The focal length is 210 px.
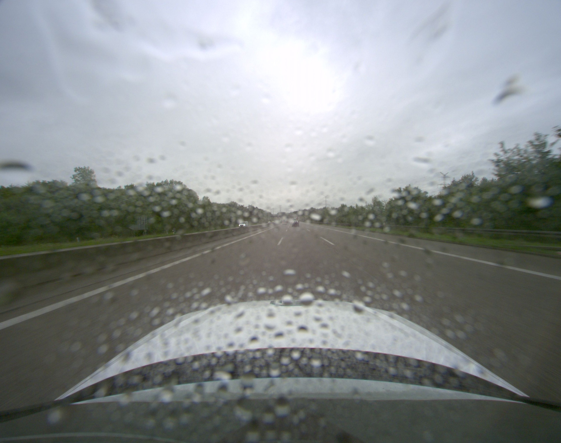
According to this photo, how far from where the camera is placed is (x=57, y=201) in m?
40.0

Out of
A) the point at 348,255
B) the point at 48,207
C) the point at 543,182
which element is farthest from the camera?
the point at 48,207

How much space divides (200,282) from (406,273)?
18.4 ft

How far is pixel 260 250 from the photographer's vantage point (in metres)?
10.9

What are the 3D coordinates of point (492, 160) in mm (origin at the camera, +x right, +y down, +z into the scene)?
(14039, -3994, 14175)

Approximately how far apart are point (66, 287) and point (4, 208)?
59.2m

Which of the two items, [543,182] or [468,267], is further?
[543,182]

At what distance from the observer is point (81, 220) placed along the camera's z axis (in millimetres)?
42260

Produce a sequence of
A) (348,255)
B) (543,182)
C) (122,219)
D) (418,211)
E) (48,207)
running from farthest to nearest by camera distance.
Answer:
1. (122,219)
2. (48,207)
3. (418,211)
4. (543,182)
5. (348,255)

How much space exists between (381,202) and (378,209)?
1429 mm

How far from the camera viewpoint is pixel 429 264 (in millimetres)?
6830

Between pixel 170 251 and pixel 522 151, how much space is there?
2295cm

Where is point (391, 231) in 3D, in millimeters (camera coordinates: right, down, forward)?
(11296, 1154, 22226)

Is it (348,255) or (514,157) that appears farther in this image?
(514,157)

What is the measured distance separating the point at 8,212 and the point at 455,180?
116693 millimetres

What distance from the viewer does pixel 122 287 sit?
16.9 ft

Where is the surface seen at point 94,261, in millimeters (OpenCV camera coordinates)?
(-6488, 1379, 7160)

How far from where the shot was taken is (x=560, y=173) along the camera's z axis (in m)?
12.4

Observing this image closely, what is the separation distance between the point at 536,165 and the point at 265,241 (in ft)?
59.7

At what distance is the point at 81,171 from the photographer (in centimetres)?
5894

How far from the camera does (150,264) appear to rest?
7.72m

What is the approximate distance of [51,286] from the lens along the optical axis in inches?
219

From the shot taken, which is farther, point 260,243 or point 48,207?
point 48,207
